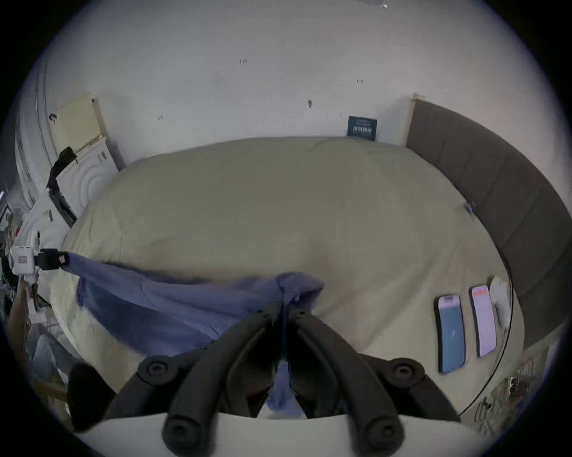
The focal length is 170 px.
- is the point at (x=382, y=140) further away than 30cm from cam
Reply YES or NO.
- YES.
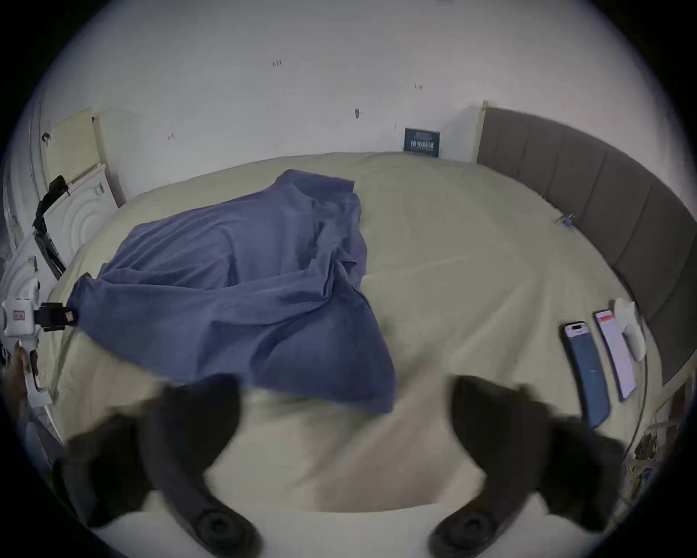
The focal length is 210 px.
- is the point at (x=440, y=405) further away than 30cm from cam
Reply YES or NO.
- NO.
